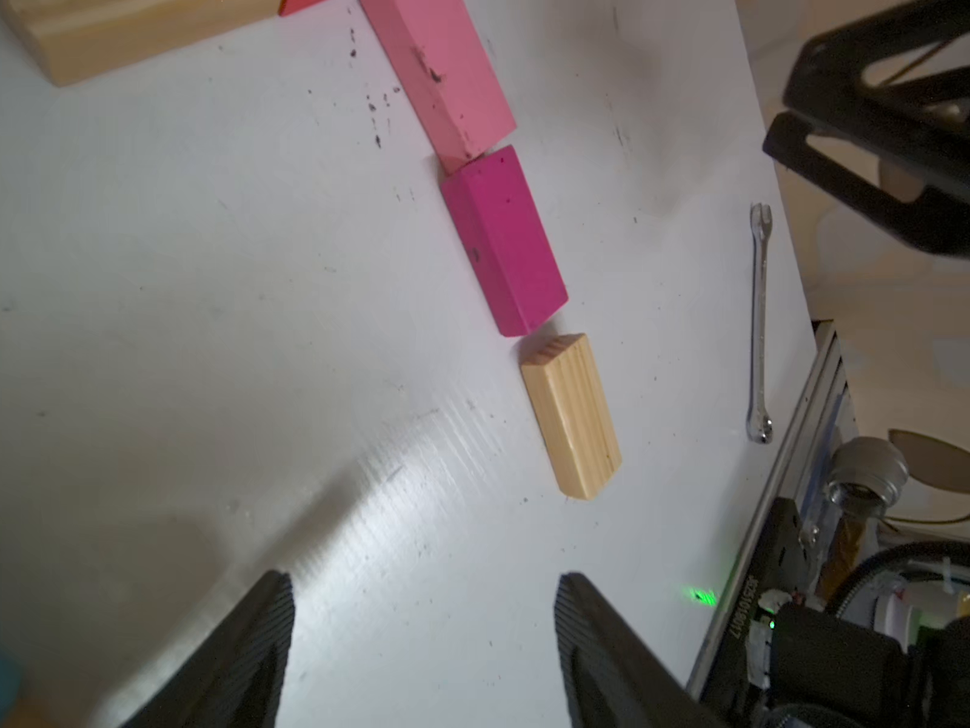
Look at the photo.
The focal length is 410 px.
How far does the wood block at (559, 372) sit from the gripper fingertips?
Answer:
0.095 meters.
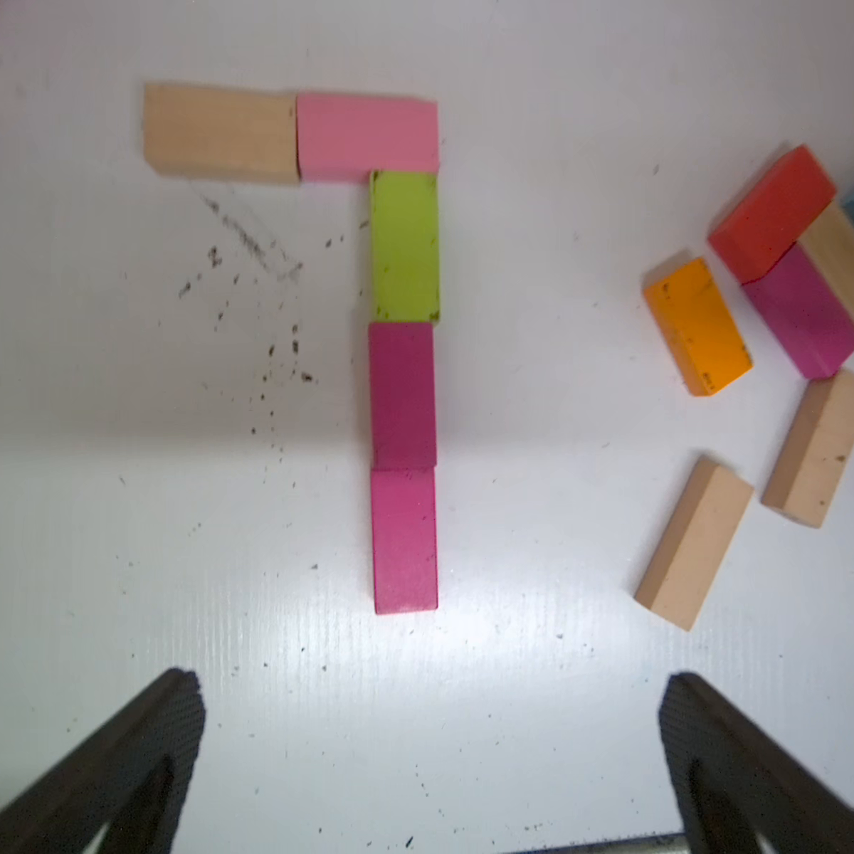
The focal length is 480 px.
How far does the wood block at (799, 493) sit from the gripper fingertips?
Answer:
0.232 meters.
